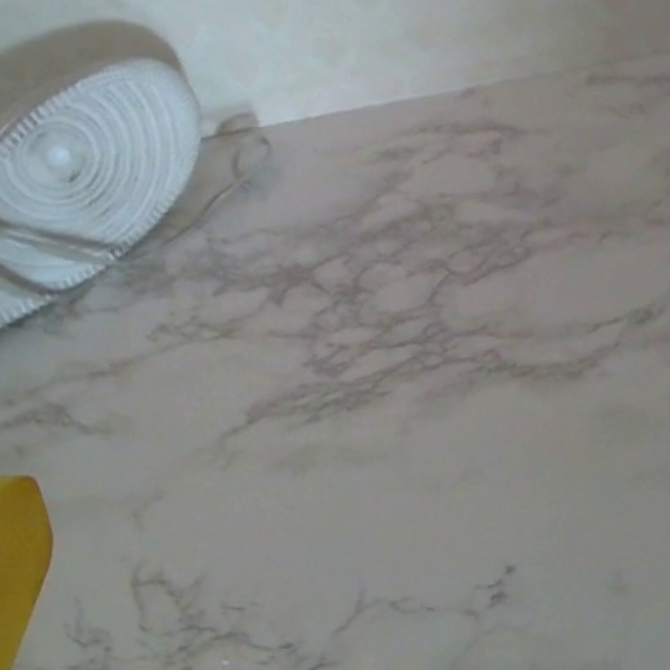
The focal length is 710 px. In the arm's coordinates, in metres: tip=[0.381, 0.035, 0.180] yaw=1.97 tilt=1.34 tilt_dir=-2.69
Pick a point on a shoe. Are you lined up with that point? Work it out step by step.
Shoe: pixel (16, 197)
Where the gripper would land, going straight down: below the image
Error right in the image ~ -0.230 m
Error up in the image ~ 0.264 m
Image right, in the arm's axes = (cos(yaw), sin(yaw)) = (cos(1.97), sin(1.97)) = (-0.389, 0.921)
Image up, in the arm's axes = (-sin(yaw), cos(yaw)) = (-0.921, -0.389)
Move = error right * image right + error up * image up = -0.230 * (-0.389, 0.921) + 0.264 * (-0.921, -0.389) = (-0.154, -0.315) m
Goal = tip + move = (0.381, 0.035) + (-0.154, -0.315) = (0.227, -0.280) m
Length of the move = sqrt((-0.154)**2 + (-0.315)**2) = 0.351 m
Lined up (within 0.02 m)? 0.351 >= 0.02, so no
